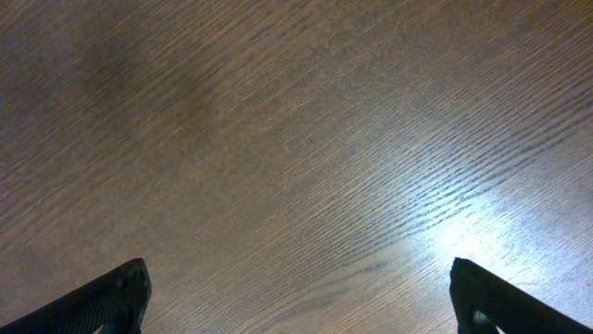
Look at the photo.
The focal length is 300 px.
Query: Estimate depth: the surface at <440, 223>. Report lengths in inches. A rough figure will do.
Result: 9 inches
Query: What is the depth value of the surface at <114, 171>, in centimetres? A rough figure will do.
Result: 20 centimetres
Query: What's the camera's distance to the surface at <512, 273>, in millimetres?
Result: 236 millimetres
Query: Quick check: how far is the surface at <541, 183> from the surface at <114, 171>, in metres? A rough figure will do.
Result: 0.31 metres
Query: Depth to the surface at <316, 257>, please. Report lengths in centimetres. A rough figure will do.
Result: 22 centimetres
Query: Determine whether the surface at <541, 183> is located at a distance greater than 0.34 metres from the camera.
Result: No
